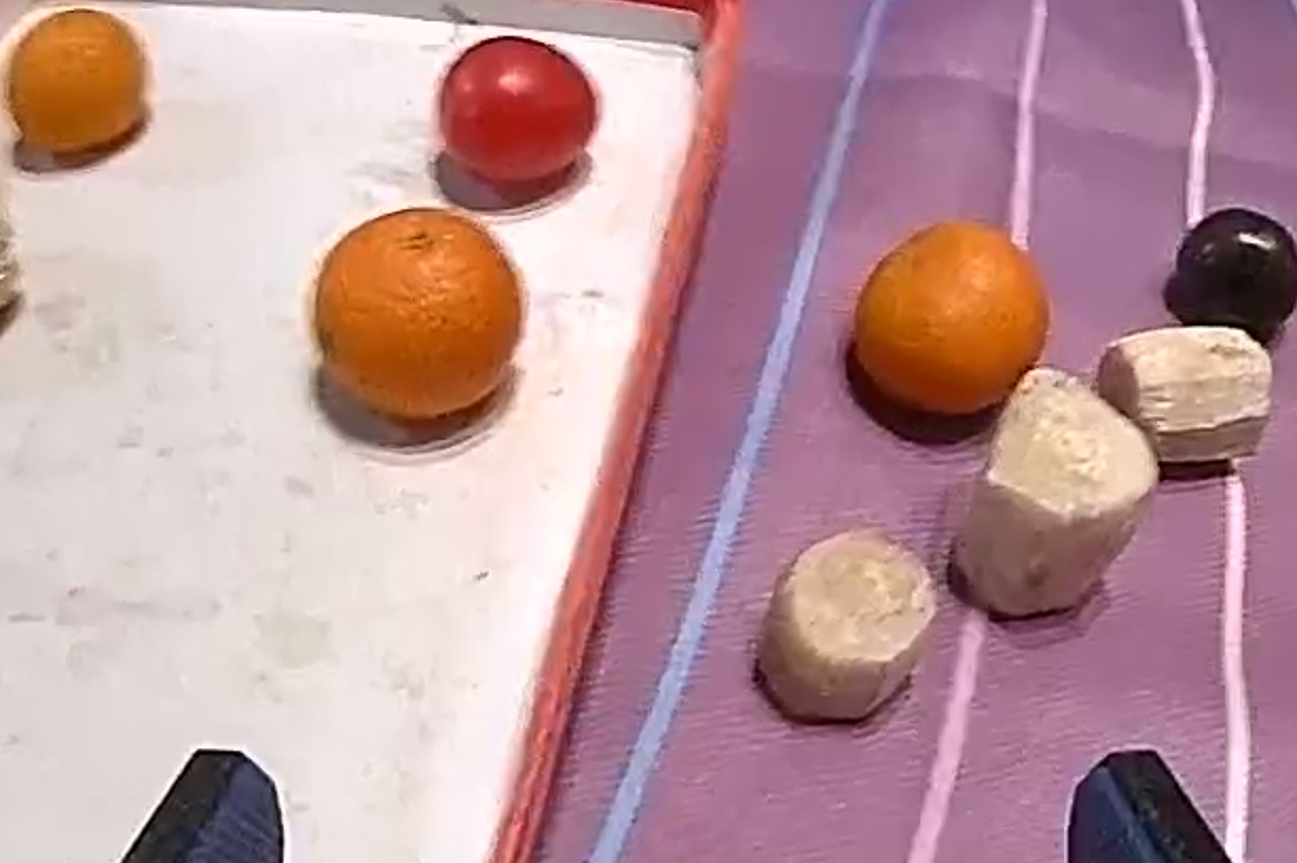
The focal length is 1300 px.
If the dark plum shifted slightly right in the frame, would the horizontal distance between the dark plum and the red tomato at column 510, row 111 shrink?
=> No.
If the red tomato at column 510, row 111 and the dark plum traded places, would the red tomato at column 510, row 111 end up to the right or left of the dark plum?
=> Right.
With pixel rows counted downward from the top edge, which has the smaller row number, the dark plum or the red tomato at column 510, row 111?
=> The red tomato.
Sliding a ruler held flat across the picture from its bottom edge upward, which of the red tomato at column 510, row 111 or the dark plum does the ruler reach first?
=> The dark plum.
